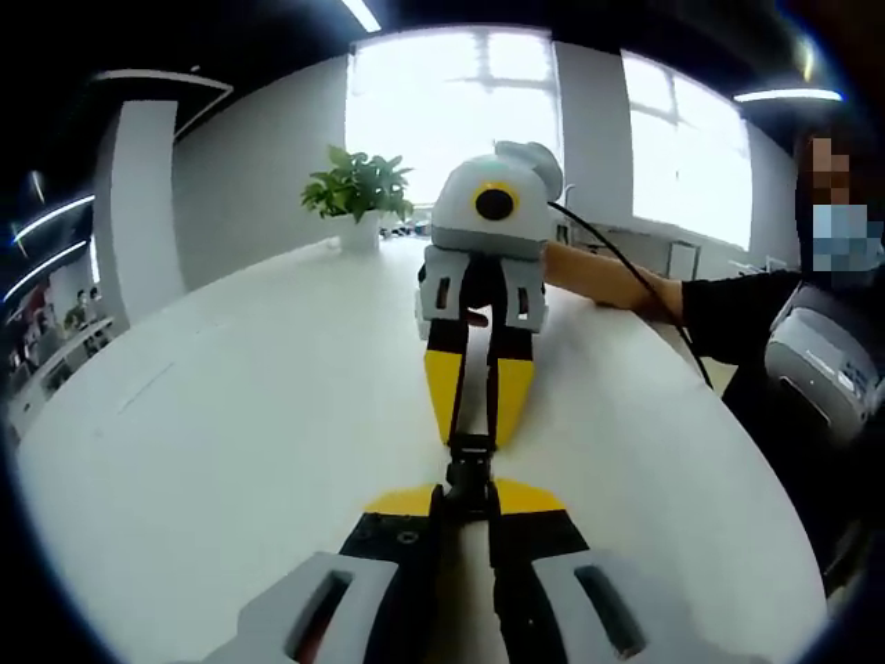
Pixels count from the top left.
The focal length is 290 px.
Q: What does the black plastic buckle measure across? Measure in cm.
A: 2.0 cm or so.
